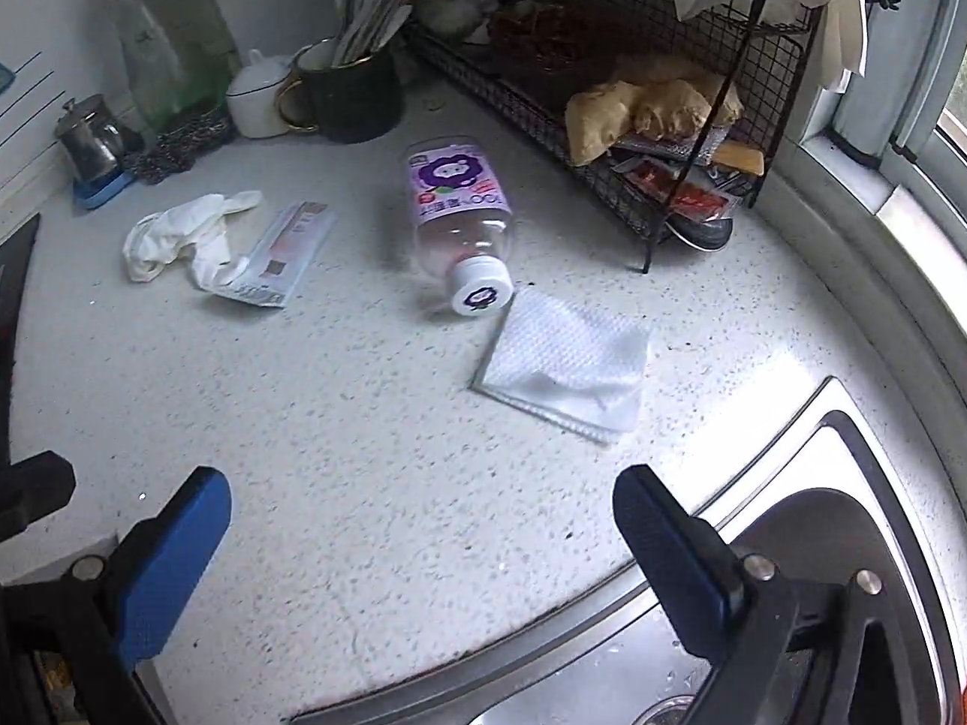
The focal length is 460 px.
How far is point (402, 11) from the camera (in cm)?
32.1
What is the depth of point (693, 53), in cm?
25.5
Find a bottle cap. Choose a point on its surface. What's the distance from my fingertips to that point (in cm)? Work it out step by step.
Where the fingertips would meet: at (425, 464), depth: about 12.9 cm
Bottle cap: at (480, 281), depth: about 25.6 cm
Forward = object depth - fingertip depth = 25.6 - 12.9 = 12.7 cm
Right of the fingertips: about 3.2 cm
Down from the fingertips: about -6.9 cm
Straight-line distance = sqrt(forward^2 + right^2 + down^2) = sqrt(12.7^2 + 3.2^2 + (-6.9)^2) = 14.8 cm
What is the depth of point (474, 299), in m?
0.269
